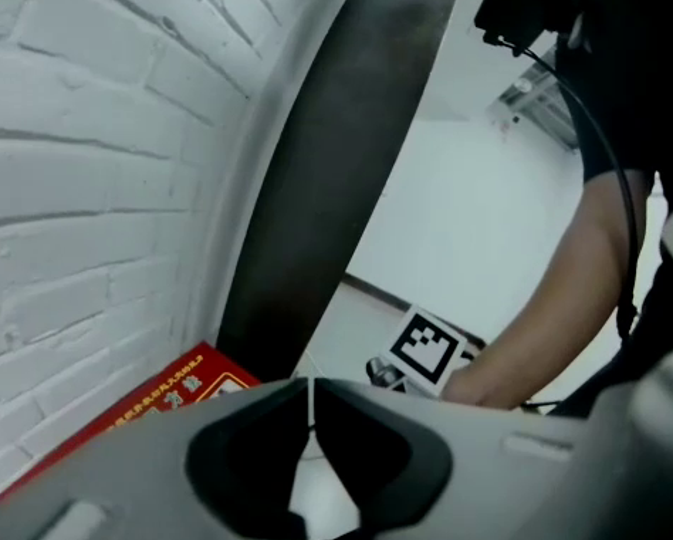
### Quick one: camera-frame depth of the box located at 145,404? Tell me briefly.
0.15m or so.

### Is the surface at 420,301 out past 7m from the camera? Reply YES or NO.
NO.

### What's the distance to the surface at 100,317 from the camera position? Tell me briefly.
Maybe 0.15m.

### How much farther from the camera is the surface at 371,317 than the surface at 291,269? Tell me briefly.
Around 1.84m deeper.

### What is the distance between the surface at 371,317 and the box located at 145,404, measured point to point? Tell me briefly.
Best guess: 2.16m.

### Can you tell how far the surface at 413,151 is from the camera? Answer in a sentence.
It's 2.74m away.

